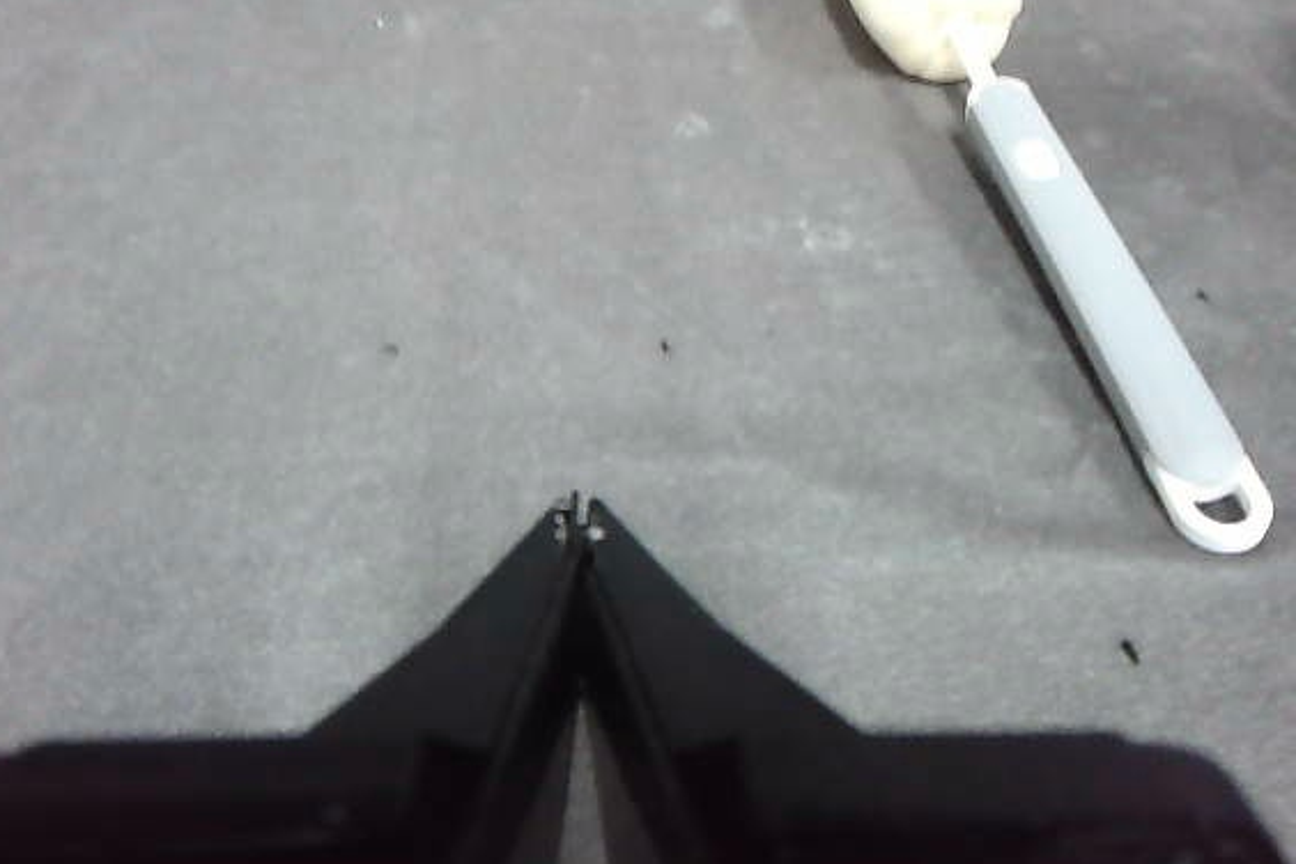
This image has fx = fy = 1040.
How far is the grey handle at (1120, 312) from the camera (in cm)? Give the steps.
Physical size: about 2.0 cm
Opposite edges: (1080, 334), (1155, 294)
Size in pixels = sqrt((1155 - 1080)^2 + (334 - 294)^2) = 85 px
Depth = focal length * physical size / size in pixels = 1040 * 2.0 / 85 = 24.5 cm
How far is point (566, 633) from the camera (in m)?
0.112
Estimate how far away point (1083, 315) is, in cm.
26.2
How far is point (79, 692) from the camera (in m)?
0.204
